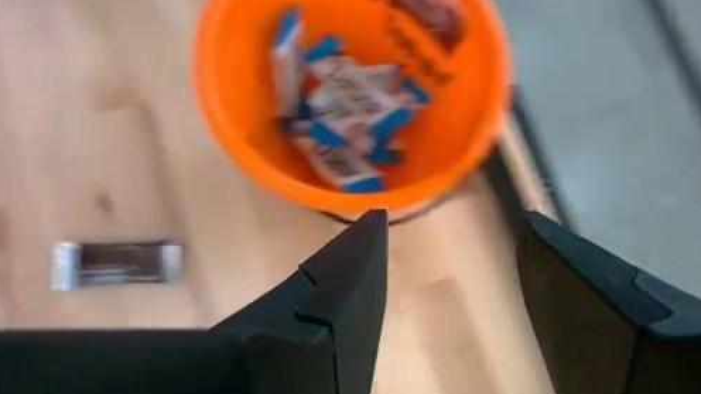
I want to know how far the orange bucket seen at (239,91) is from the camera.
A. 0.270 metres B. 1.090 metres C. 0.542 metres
A.
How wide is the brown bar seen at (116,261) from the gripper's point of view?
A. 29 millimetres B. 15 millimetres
A.
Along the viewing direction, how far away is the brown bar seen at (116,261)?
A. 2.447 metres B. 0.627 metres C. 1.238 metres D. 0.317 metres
D.
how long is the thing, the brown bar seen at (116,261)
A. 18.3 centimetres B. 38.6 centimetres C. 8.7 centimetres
C.
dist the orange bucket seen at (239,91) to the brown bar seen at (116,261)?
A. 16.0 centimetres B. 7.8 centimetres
A.
